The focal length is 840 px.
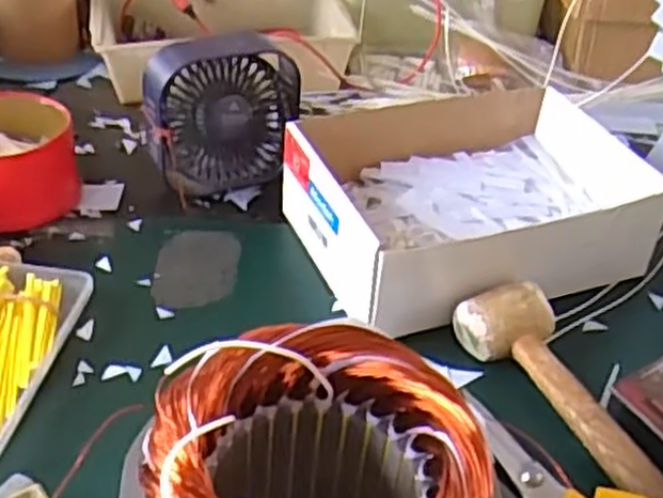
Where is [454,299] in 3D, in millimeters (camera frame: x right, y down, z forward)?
(83, 34, 562)

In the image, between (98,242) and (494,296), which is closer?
(494,296)

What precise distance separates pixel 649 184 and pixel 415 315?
20.9 cm

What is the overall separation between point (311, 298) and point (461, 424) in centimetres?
29.1

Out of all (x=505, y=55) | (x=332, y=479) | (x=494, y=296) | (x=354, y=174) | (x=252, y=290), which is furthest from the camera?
(x=505, y=55)

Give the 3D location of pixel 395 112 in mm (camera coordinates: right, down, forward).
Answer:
(52, -110, 678)

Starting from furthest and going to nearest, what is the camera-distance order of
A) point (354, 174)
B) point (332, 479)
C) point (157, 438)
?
1. point (354, 174)
2. point (332, 479)
3. point (157, 438)

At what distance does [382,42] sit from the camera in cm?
90.0

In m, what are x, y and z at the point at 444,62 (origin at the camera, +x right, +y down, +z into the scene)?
(0.115, -0.189, 0.847)

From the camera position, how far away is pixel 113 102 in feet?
2.662

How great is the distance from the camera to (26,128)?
0.689 meters

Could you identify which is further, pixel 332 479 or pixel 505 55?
pixel 505 55

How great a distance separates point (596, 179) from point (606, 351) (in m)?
0.166

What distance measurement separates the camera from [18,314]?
54.1 cm

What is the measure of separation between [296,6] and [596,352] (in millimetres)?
541

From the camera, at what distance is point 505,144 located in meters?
0.722

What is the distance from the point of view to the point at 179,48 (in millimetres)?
650

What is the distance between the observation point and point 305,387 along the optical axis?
36.5cm

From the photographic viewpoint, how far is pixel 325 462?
1.272 ft

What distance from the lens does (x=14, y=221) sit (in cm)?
63.7

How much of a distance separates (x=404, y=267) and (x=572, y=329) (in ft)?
0.431

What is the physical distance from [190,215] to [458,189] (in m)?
0.212

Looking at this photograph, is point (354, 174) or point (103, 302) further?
point (354, 174)
